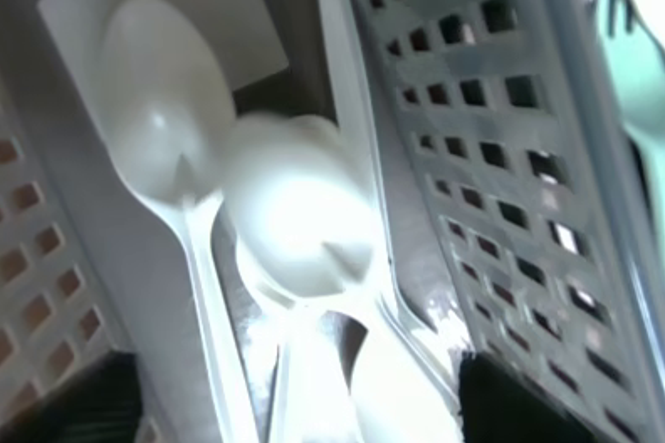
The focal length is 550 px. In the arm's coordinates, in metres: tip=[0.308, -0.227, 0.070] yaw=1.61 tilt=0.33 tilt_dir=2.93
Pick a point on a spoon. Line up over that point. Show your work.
Spoon: at (163, 103)
Spot straight below the gripper: (269, 267)
Error right in the picture: about -0.030 m
Error up in the picture: about 0.048 m
Picture right, in the arm's axes = (cos(yaw), sin(yaw)) = (cos(1.61), sin(1.61)) = (-0.039, 0.999)
Picture up, in the arm's axes = (-sin(yaw), cos(yaw)) = (-0.999, -0.039)
Move = error right * picture right + error up * picture up = -0.030 * (-0.039, 0.999) + 0.048 * (-0.999, -0.039) = (-0.047, -0.032) m
Goal = tip + move = (0.308, -0.227) + (-0.047, -0.032) = (0.261, -0.259) m
Distance to move = sqrt((-0.047)^2 + (-0.032)^2) = 0.057 m
Already lined up (within 0.02 m)? 0.057 >= 0.02, so no
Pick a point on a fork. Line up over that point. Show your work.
Fork: at (645, 88)
Spot straight below the gripper: (269, 267)
Error right in the picture: about 0.111 m
Error up in the picture: about 0.056 m
Picture right, in the arm's axes = (cos(yaw), sin(yaw)) = (cos(1.61), sin(1.61)) = (-0.039, 0.999)
Picture up, in the arm's axes = (-sin(yaw), cos(yaw)) = (-0.999, -0.039)
Move = error right * picture right + error up * picture up = 0.111 * (-0.039, 0.999) + 0.056 * (-0.999, -0.039) = (-0.060, 0.109) m
Goal = tip + move = (0.308, -0.227) + (-0.060, 0.109) = (0.248, -0.118) m
Distance to move = sqrt((-0.060)^2 + 0.109^2) = 0.124 m
Already lined up (within 0.02 m)? 0.124 >= 0.02, so no
